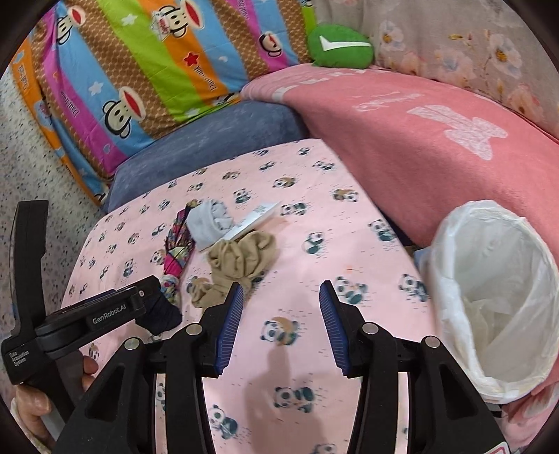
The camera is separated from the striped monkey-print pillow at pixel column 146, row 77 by 0.57 meters.
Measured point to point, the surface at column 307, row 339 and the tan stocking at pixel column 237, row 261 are 0.10 meters apart.
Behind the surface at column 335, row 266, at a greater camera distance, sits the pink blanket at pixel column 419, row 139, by 0.08 meters.
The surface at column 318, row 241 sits 0.25 meters from the camera.
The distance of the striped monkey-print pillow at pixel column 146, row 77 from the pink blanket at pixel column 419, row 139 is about 0.95 meters.
